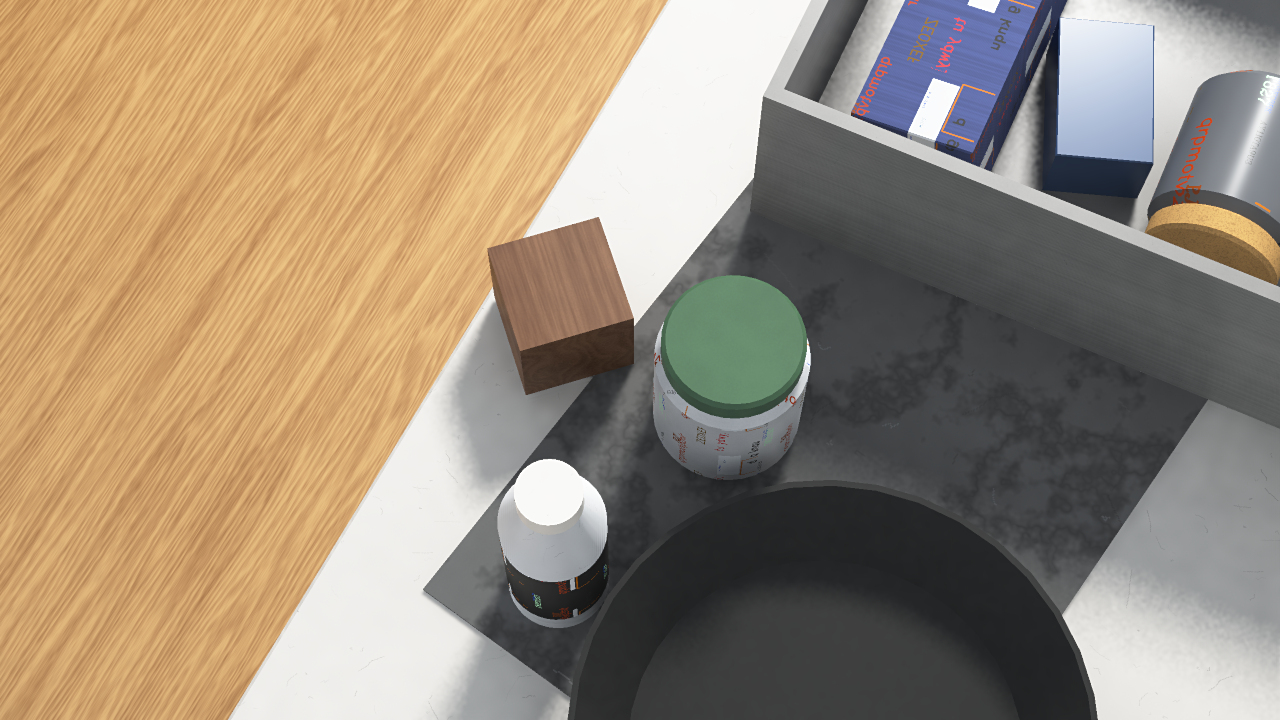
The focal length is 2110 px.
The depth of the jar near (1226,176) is 102.1 cm.
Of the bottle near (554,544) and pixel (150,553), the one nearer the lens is the bottle near (554,544).
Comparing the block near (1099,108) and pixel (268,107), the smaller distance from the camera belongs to the block near (1099,108).
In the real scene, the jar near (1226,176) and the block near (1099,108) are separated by 8.3 cm, point to point.
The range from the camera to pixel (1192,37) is 113.6 cm.
